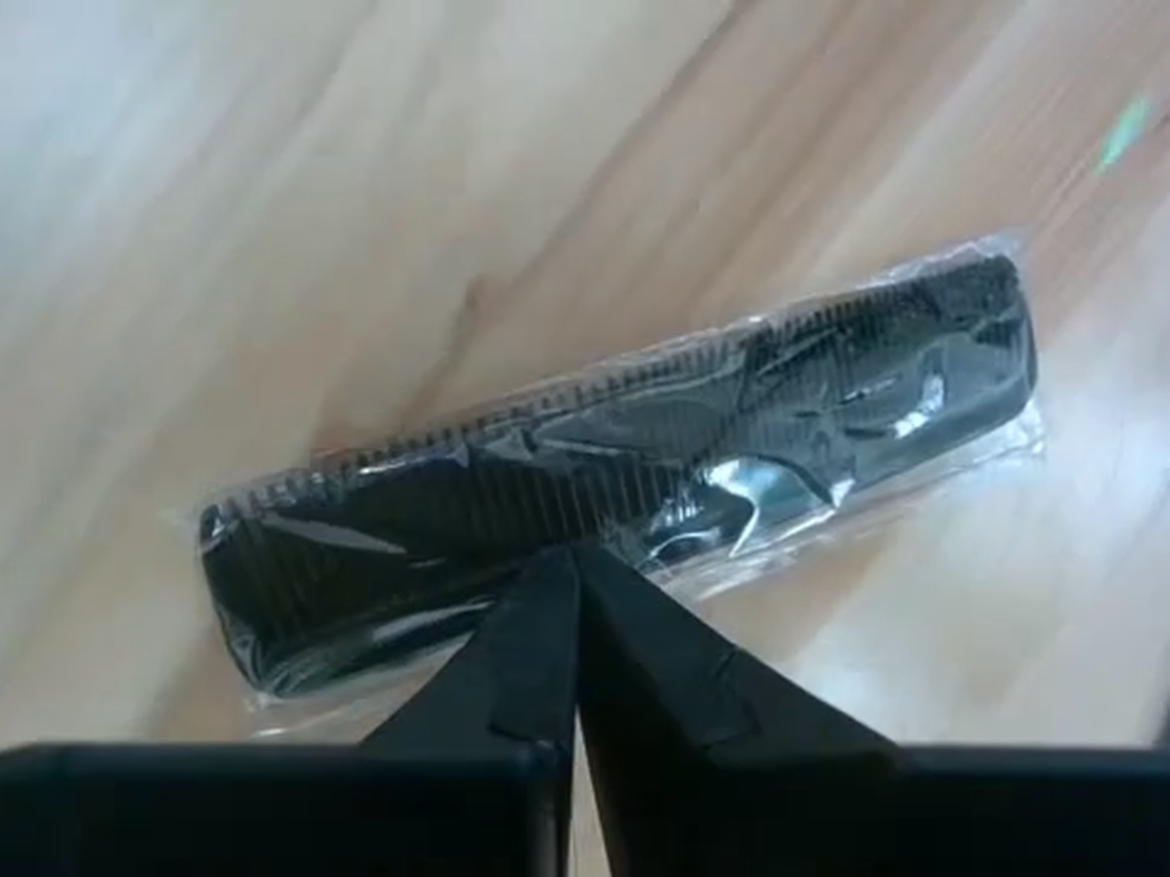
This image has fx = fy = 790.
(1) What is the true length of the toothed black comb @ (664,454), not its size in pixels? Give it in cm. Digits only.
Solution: 11.1
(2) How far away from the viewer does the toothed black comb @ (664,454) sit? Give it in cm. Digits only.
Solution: 10.0
